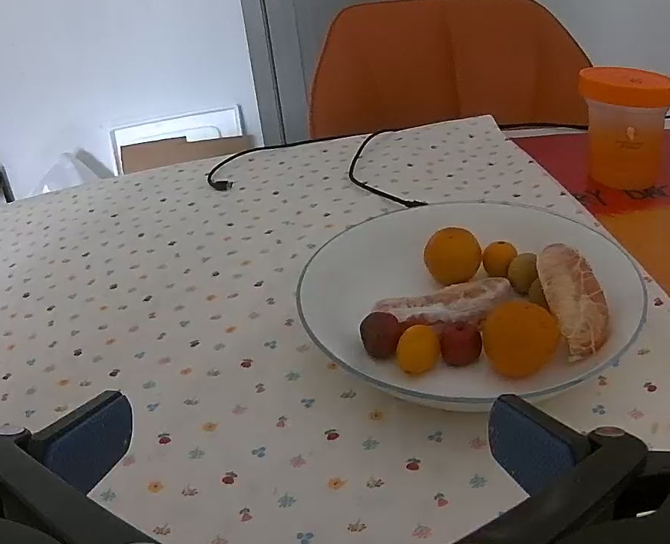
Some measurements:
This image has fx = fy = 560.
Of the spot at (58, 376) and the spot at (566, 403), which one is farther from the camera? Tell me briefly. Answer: the spot at (58, 376)
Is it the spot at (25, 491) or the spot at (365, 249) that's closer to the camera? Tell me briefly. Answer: The spot at (25, 491).
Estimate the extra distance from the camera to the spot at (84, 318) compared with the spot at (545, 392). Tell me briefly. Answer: 160 millimetres behind.
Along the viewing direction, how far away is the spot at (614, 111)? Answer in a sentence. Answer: It's about 475 millimetres away.
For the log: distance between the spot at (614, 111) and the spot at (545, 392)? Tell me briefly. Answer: Around 353 millimetres.
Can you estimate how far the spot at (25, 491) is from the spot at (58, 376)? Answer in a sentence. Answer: My estimate is 322 millimetres.
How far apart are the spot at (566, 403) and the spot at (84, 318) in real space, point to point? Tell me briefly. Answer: About 350 millimetres.
